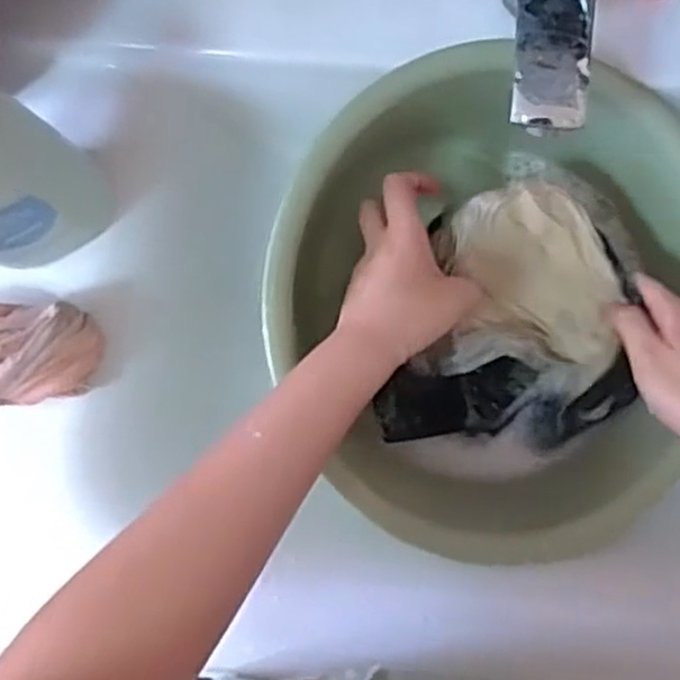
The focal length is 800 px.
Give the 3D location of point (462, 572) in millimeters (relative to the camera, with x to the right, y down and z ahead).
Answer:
(74, 137, 477)

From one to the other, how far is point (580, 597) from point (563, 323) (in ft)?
0.539

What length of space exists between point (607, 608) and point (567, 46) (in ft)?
1.022

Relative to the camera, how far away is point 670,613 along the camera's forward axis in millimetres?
446

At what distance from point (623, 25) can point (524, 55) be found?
14.8 centimetres

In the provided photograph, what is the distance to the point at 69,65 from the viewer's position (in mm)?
554

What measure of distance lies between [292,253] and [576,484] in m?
0.240

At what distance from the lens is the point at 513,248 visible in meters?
0.490

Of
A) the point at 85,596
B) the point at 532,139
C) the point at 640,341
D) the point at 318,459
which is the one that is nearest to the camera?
the point at 85,596

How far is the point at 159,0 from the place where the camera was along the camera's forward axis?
0.501 meters

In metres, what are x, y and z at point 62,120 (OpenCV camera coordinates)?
(-0.185, -0.149, 0.554)

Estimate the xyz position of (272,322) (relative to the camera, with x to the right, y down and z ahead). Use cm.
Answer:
(-3.5, -1.0, 44.0)

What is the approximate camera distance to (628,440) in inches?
20.10

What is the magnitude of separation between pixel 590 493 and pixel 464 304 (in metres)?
0.156

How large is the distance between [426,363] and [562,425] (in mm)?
107

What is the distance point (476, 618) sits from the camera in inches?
18.28

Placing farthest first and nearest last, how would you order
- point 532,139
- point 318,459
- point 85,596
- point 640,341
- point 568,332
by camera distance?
point 532,139, point 568,332, point 640,341, point 318,459, point 85,596

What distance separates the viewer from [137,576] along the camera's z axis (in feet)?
1.160

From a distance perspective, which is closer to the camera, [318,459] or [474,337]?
[318,459]

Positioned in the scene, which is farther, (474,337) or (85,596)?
(474,337)

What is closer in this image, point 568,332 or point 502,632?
point 502,632

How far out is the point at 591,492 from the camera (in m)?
0.499

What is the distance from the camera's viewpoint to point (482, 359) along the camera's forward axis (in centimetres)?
48.5
